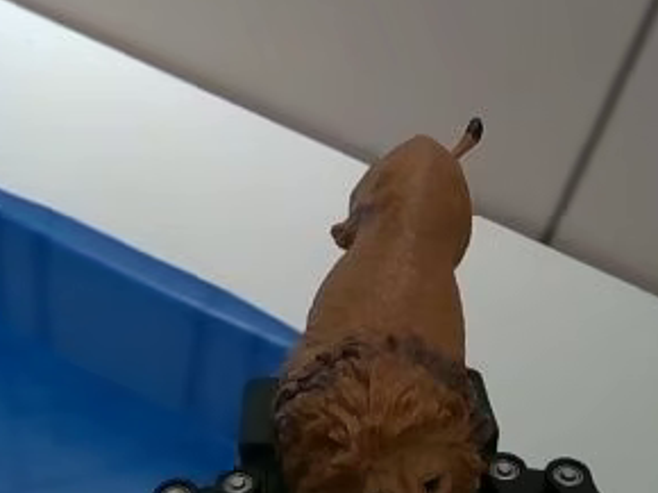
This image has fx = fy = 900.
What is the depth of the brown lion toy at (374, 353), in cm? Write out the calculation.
Actual span ≈ 2.8 cm
Endpoints: (291, 356), (464, 351)
Span in pixels = √((464 − 291)² + (356 − 351)²) = 173 px
Depth = focal length × actual span / span in pixels = 900 × 2.8 / 173 = 14.6 cm
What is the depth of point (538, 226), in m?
0.53
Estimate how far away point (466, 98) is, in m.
0.51
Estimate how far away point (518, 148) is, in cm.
51.3
